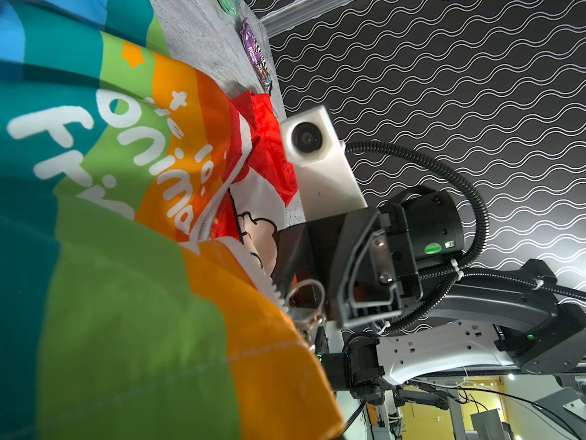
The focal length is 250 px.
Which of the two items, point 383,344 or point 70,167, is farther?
point 383,344

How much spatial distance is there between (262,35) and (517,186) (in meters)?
0.725

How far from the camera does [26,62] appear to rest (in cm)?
10.7

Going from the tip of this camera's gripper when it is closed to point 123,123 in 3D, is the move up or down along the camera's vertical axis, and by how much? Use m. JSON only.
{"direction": "up", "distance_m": 0.096}

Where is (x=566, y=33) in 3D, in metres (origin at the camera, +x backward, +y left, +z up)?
(-0.490, -0.602, 0.382)

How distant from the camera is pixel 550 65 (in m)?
0.510

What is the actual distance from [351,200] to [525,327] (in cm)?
32.0

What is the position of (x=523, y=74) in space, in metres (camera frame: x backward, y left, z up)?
(-0.528, -0.537, 0.315)

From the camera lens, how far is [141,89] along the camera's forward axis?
0.509 feet

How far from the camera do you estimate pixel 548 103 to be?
525 millimetres

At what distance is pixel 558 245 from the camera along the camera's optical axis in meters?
0.579

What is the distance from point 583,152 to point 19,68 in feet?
2.934

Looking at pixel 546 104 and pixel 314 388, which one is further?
pixel 546 104

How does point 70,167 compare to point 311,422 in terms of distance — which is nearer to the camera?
point 311,422

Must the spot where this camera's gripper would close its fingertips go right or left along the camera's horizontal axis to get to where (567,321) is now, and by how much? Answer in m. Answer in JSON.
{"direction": "right", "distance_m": 0.323}

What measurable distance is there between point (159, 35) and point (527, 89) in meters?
0.749

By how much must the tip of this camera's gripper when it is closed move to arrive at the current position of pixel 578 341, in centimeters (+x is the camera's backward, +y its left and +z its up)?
(-18.3, -33.4, -8.7)

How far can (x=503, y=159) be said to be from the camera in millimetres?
574

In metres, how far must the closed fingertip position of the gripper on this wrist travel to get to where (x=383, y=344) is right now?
0.401

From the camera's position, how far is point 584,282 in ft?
1.902

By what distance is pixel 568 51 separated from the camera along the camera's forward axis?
1.624 feet

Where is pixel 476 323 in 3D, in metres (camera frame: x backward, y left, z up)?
(-0.368, -0.281, -0.148)

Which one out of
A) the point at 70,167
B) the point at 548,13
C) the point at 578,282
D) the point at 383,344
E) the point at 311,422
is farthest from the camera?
the point at 578,282

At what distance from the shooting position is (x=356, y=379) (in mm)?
436

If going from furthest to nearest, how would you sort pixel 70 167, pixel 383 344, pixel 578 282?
pixel 578 282 → pixel 383 344 → pixel 70 167

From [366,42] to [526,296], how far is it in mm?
622

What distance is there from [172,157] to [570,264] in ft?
2.894
